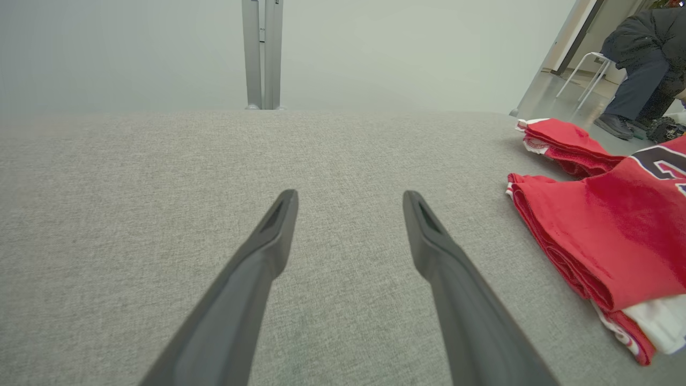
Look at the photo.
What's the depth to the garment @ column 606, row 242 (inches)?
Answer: Roughly 8.9 in.
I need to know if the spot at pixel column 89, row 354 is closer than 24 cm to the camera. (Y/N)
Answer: Y.
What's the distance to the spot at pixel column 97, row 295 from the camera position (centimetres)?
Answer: Roughly 13.8 cm.
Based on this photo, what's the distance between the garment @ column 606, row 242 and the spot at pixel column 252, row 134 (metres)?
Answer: Roughly 0.365 m.
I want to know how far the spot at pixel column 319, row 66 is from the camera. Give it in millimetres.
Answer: Roughly 648 mm.
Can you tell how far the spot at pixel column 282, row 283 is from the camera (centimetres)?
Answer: Roughly 16.3 cm.
